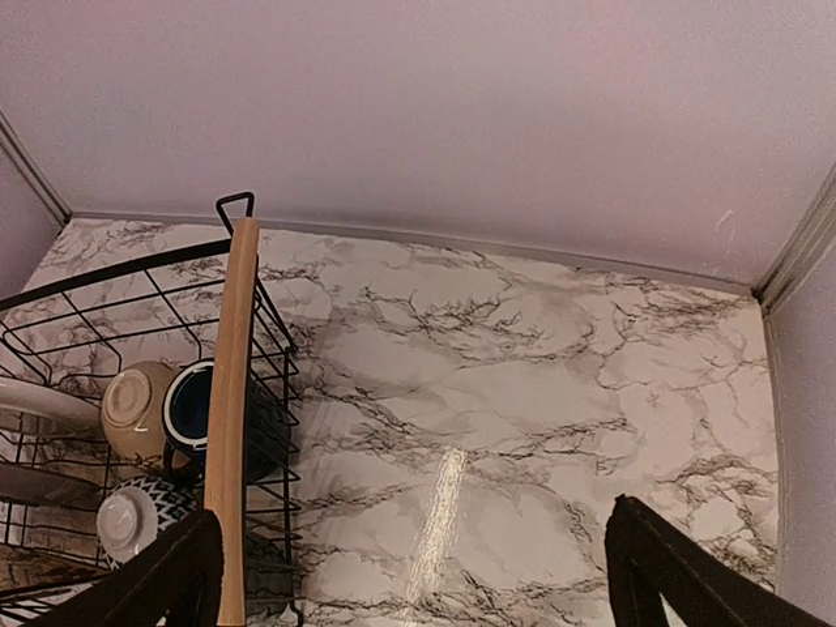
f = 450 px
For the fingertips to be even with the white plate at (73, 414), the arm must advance 0.201 m.
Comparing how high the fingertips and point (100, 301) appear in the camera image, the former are lower.
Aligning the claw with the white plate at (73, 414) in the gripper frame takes 0.316 m to the left and 0.150 m down.
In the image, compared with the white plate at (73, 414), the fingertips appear lower.
